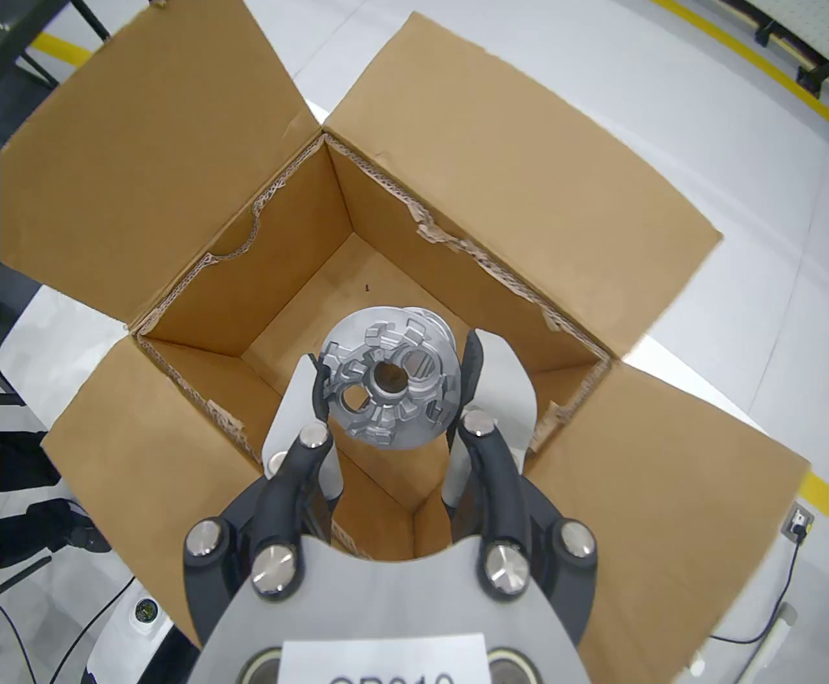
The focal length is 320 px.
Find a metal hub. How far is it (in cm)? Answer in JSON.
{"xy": [401, 355], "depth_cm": 12.2}
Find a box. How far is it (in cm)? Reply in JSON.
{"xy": [173, 188], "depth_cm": 21.0}
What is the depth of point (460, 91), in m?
0.247
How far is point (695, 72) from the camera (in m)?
1.220
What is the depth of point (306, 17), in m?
1.242
